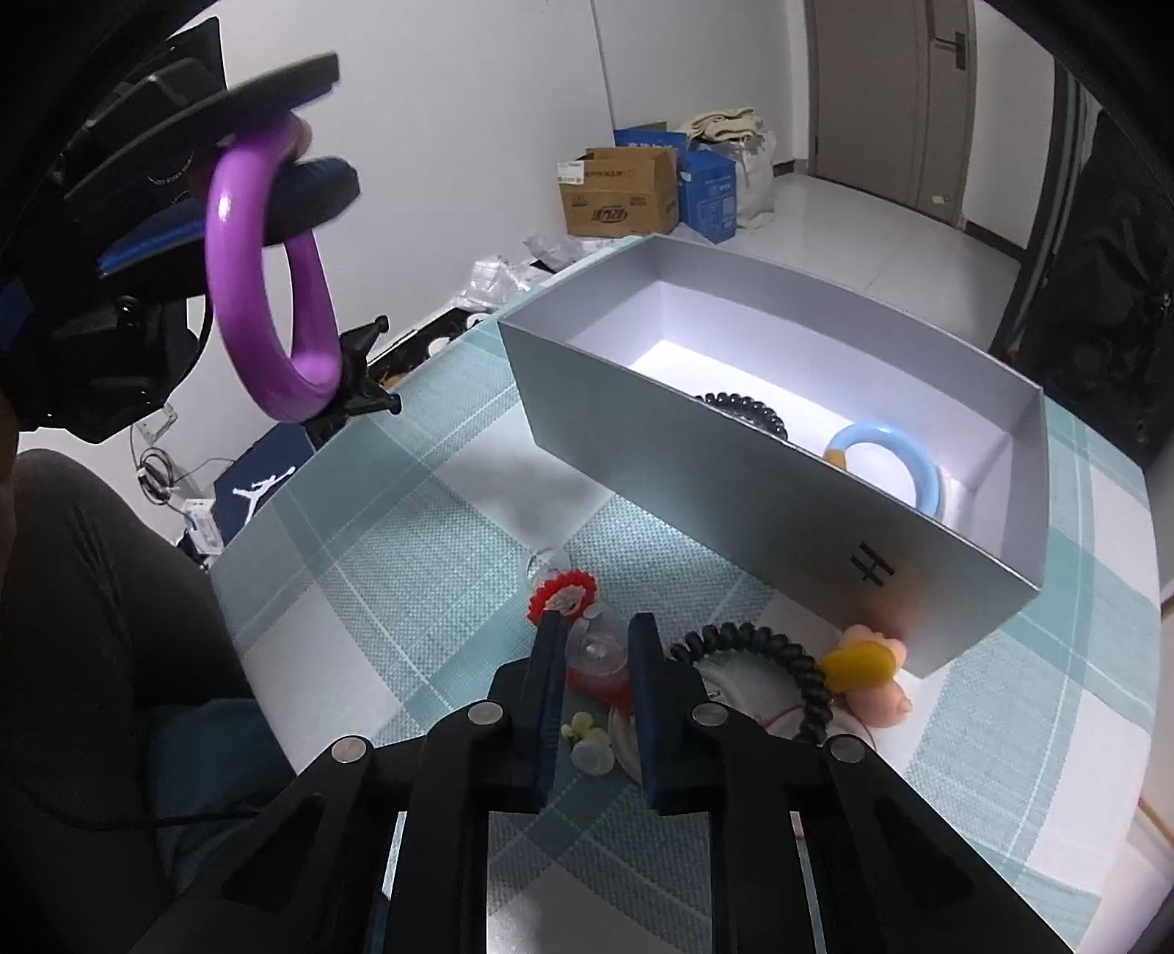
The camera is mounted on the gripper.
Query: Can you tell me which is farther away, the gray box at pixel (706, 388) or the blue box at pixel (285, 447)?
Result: blue box
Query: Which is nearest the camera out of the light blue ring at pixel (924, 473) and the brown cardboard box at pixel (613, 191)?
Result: light blue ring
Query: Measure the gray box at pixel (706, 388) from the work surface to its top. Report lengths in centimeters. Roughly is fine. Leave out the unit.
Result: 6
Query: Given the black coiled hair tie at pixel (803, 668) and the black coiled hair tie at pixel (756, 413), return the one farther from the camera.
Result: black coiled hair tie at pixel (756, 413)
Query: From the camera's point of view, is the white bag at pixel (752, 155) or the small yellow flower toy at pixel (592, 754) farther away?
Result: white bag
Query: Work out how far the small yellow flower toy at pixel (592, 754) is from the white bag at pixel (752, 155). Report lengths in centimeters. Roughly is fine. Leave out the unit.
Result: 157
